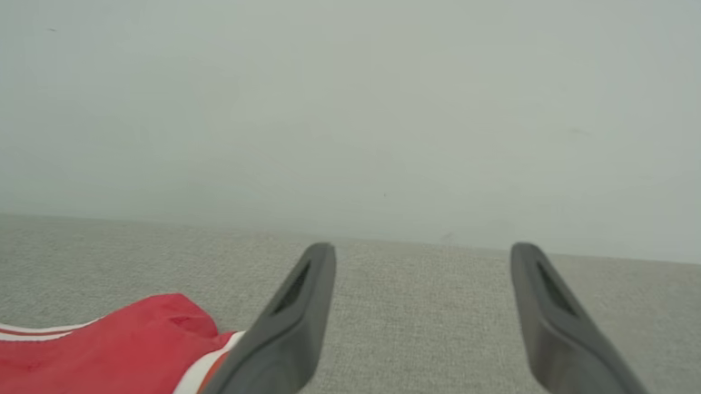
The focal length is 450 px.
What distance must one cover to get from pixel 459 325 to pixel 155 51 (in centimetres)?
50.2

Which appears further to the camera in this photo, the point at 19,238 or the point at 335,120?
the point at 335,120

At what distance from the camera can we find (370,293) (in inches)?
12.48

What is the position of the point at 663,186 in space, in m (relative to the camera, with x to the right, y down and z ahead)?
(0.388, -0.016, 0.500)

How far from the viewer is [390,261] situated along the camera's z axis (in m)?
0.372

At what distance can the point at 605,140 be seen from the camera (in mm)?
498

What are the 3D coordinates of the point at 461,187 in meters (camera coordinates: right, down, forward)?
(0.143, -0.013, 0.559)

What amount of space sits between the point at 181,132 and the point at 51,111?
0.597 ft

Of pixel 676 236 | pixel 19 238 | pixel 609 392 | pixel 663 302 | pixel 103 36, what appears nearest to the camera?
pixel 609 392

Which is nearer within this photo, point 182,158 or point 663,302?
point 663,302

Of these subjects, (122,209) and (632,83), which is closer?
(632,83)

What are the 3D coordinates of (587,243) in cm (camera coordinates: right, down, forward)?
(31.5, 6.1, 54.8)

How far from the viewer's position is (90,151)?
65.8 centimetres

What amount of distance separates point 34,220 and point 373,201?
359 millimetres

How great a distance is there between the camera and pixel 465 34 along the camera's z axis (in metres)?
0.493

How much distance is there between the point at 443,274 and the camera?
344 millimetres

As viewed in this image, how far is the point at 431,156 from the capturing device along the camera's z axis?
554mm

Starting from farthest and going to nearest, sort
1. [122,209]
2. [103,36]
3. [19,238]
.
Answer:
[122,209], [103,36], [19,238]

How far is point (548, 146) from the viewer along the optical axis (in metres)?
0.516

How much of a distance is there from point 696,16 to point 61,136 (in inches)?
31.46

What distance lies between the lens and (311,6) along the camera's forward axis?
522 mm

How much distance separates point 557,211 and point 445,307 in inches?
12.65

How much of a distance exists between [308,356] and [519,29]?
49.0cm
